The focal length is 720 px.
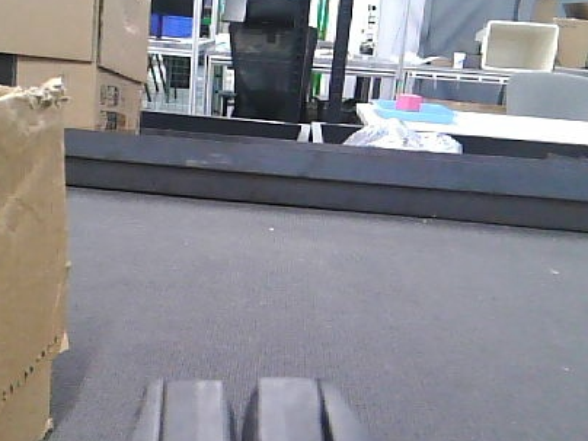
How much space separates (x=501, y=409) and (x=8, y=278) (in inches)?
12.97

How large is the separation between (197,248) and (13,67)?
422mm

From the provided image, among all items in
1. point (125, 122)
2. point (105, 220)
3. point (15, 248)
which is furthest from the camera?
point (125, 122)

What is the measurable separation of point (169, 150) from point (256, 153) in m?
0.120

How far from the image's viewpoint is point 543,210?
3.309 feet

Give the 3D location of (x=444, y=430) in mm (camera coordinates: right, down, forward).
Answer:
(93, 130, 454)

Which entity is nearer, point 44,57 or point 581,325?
point 581,325

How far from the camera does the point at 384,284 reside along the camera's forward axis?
705mm

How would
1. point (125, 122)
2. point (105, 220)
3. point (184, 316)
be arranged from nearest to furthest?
1. point (184, 316)
2. point (105, 220)
3. point (125, 122)

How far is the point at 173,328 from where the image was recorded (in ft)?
1.852

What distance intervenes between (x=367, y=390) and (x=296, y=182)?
21.18 inches

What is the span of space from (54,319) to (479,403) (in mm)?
283

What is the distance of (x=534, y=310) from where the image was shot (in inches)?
26.53

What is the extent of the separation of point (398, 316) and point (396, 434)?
0.633ft

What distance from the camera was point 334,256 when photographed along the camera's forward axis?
2.555 ft

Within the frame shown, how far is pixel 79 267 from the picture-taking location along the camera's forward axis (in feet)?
2.245

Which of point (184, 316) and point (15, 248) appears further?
point (184, 316)

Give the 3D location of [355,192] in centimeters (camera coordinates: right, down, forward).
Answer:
(8.5, -3.8, 100.8)

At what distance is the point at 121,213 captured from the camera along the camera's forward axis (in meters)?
0.896

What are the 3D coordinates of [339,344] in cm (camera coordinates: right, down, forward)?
(3.5, 9.6, 56.3)

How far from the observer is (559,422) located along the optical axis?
478mm

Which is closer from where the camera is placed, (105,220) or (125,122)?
(105,220)

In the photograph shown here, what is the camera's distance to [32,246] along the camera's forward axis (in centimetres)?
34.8
